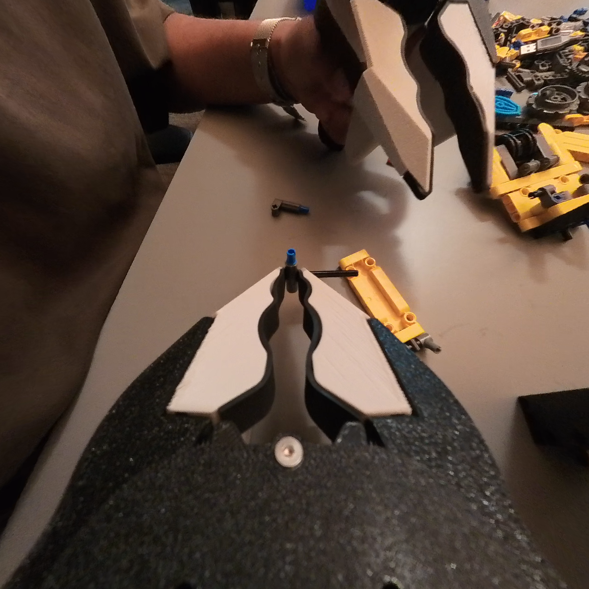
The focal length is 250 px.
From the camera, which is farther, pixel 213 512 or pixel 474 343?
pixel 474 343

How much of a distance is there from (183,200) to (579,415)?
303 mm

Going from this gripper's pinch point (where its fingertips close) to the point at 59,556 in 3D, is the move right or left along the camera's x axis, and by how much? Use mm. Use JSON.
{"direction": "left", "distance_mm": 40}

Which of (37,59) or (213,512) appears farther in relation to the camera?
(37,59)

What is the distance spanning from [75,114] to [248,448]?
0.242 m

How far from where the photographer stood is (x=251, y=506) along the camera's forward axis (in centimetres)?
4.4

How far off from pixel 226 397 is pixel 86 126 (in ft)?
0.749

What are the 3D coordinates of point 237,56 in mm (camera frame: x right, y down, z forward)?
(-57, -240, 250)

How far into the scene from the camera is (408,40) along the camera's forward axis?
0.157m

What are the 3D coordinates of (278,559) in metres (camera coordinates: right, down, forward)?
(-0.003, 0.042, 0.039)

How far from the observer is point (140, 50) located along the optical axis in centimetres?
24.9

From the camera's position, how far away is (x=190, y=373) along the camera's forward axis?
0.073 metres

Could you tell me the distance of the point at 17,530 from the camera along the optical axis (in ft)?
0.451

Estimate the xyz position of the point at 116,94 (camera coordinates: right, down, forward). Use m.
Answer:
(-0.147, -0.165, 0.204)

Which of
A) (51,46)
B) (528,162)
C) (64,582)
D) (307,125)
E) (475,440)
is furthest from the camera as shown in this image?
(307,125)

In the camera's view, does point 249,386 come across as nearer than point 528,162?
Yes

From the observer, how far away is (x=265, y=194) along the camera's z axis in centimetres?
23.2

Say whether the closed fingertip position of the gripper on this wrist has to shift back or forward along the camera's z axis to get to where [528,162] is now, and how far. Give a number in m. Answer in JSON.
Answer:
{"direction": "forward", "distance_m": 0.047}

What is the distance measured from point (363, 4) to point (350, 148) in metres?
0.064

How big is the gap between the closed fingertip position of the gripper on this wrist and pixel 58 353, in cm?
16.2

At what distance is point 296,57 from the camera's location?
199 mm

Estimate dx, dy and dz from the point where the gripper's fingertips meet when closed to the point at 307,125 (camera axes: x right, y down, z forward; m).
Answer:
(0.015, -0.171, 0.119)

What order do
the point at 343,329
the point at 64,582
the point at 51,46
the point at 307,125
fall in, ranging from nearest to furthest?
the point at 64,582 < the point at 343,329 < the point at 51,46 < the point at 307,125

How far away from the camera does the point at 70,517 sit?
0.046 m

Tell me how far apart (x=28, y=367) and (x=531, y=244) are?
347mm

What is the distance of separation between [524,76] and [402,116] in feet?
0.903

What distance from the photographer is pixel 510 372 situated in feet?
0.494
